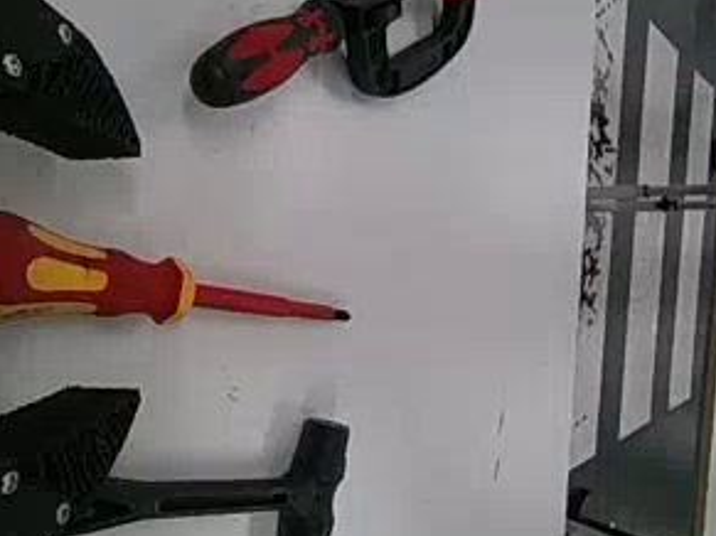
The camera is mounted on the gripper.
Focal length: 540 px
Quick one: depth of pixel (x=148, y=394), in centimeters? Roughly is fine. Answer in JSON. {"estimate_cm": 21}
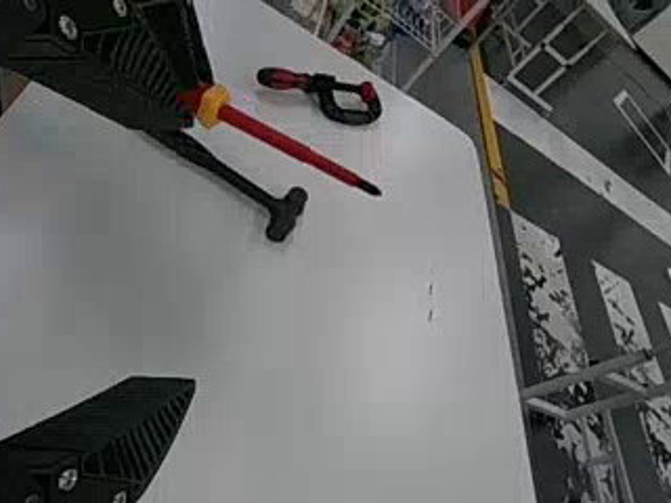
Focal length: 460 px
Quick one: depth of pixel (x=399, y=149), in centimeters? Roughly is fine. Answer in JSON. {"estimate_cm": 69}
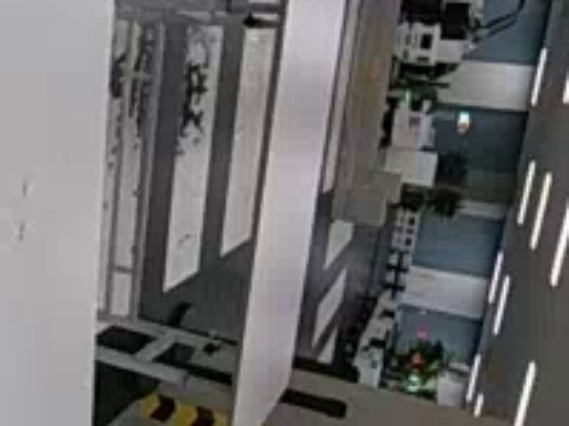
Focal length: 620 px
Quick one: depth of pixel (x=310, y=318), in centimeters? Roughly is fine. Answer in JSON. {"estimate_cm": 650}
